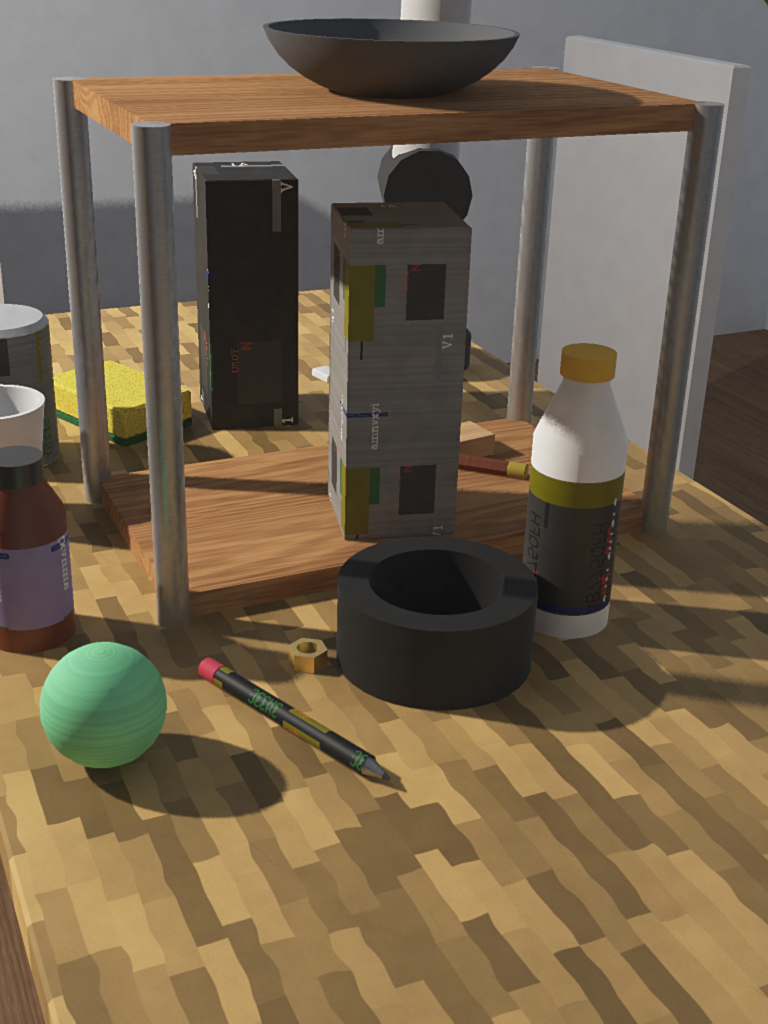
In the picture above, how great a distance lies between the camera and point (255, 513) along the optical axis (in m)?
0.855

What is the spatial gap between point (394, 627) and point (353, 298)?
207 mm

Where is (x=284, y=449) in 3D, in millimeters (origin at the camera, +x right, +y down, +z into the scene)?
(-77, -48, 998)

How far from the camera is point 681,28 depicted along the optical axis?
151.15 inches

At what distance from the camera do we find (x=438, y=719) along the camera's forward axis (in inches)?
26.44

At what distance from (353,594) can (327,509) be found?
18.0cm

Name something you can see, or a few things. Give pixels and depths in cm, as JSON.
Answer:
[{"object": "box", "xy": [247, 292], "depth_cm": 98.9}]

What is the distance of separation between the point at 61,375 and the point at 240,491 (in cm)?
24.9

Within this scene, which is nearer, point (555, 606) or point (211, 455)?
point (555, 606)

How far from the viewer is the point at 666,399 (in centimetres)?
83.9

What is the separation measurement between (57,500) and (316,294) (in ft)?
2.413

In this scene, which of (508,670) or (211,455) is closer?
(508,670)

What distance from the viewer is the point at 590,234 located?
2828mm

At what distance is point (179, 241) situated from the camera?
3425mm

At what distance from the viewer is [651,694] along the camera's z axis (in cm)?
69.9

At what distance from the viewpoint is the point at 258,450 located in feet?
3.264

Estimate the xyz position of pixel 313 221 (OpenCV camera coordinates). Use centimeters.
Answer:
(-19.5, -80.2, 356.9)

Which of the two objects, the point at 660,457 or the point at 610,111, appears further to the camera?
the point at 660,457
